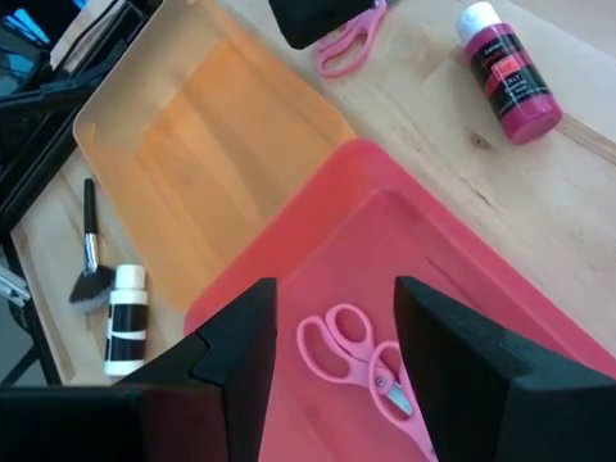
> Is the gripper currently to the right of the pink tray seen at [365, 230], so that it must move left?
No
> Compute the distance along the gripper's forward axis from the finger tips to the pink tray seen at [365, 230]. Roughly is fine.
It's 20 cm.
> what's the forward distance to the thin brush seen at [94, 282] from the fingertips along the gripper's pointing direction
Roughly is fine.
Approximately 29 cm.
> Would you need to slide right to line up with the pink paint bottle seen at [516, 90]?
Yes
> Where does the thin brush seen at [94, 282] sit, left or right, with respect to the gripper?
I'd say left.
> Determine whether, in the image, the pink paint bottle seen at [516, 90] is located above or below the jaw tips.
The pink paint bottle seen at [516, 90] appears above the jaw tips in the image.
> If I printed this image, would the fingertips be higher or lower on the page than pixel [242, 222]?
In the image, the fingertips appear lower than pixel [242, 222].
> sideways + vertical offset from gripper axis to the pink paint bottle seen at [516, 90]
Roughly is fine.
Move the gripper 12 cm right and 5 cm up.
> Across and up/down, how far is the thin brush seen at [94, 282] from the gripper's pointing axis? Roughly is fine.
The in-plane displacement from the gripper axis to the thin brush seen at [94, 282] amounts to 23 cm left and 15 cm down.
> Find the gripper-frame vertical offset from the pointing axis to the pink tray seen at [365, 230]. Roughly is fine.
In the tool frame, the vertical correction needed to align with the pink tray seen at [365, 230] is 6 cm down.
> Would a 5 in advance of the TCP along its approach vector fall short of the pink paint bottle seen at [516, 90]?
Yes
